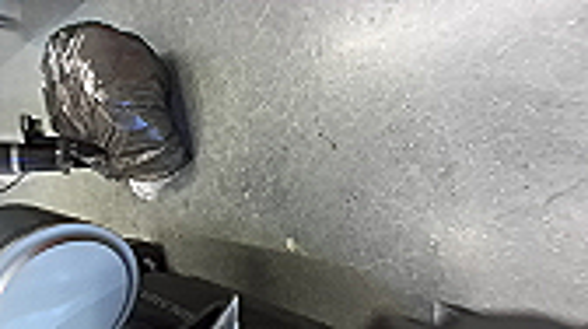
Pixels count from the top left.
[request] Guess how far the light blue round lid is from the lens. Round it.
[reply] 26cm
